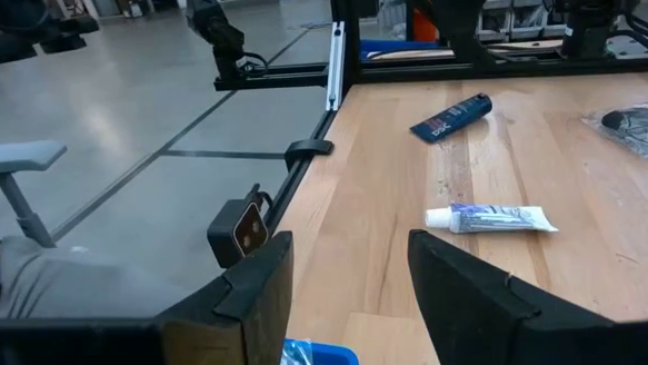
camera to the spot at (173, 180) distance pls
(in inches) 81.7 inches
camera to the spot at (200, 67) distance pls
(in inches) 157.8 inches
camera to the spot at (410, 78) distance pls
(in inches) 24.3 inches
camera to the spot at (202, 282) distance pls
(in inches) 55.0 inches
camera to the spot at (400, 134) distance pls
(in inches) 18.7 inches
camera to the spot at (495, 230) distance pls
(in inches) 12.3 inches
